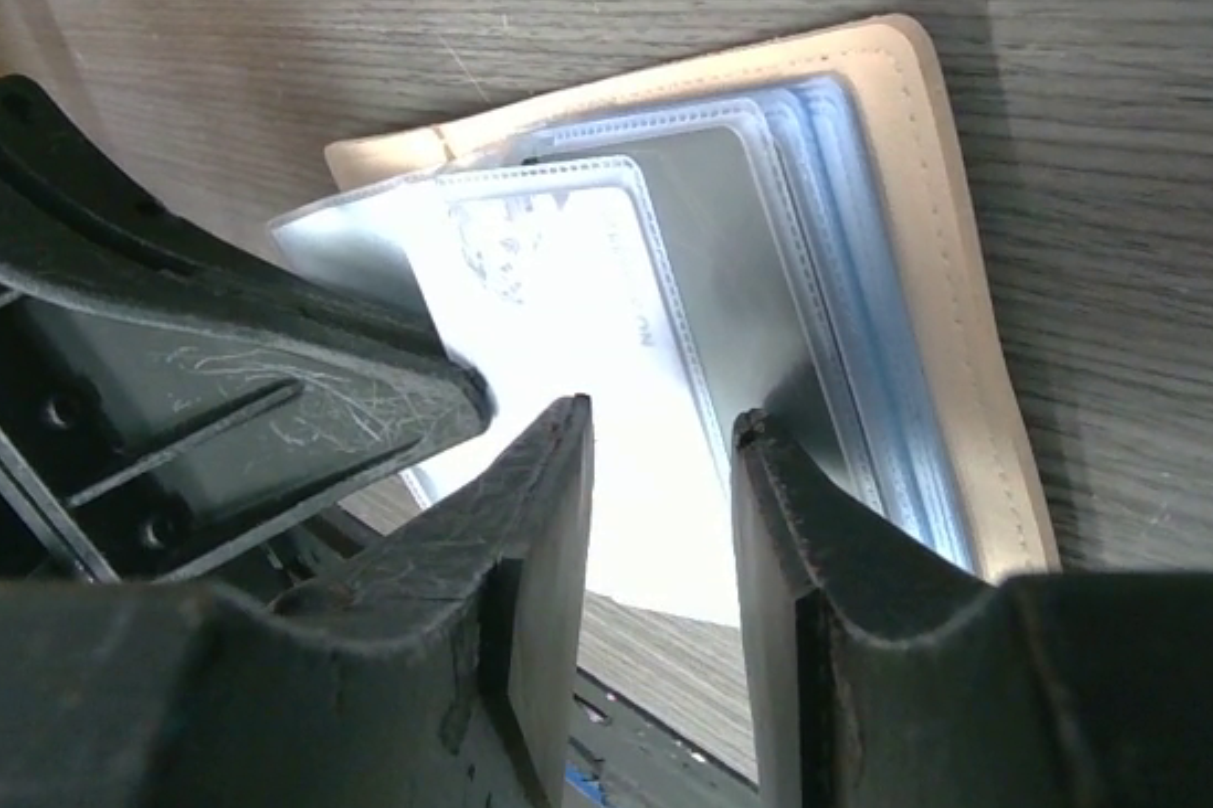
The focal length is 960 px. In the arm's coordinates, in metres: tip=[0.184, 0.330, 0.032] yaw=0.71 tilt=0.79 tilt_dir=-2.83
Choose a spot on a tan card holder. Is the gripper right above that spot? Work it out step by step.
Tan card holder: at (873, 51)
Where the gripper would land: (699, 394)
Offset right in the picture ≈ 0.022 m
Offset up in the picture ≈ 0.060 m
Picture right, in the arm's axes = (cos(yaw), sin(yaw)) = (cos(0.71), sin(0.71)) = (0.758, 0.652)
Picture up, in the arm's axes = (-sin(yaw), cos(yaw)) = (-0.652, 0.758)
Move = offset right * picture right + offset up * picture up = 0.022 * (0.758, 0.652) + 0.060 * (-0.652, 0.758) = (-0.022, 0.060) m
Goal = tip + move = (0.184, 0.330) + (-0.022, 0.060) = (0.162, 0.390) m
Length of the move = sqrt((-0.022)^2 + 0.060^2) = 0.064 m
Lined up (within 0.02 m)? 0.064 >= 0.02, so no
